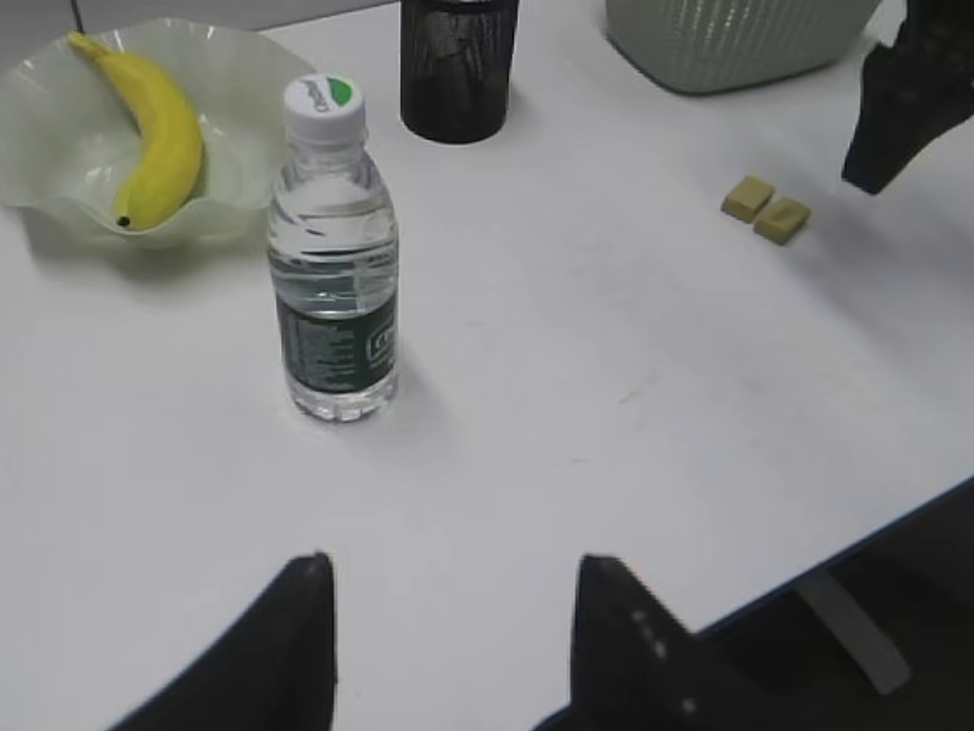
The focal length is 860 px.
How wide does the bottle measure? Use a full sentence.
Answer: For the bottle, the width is 5.5 cm.
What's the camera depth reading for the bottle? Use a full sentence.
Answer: The distance between the lens and the bottle is 35.5 cm.
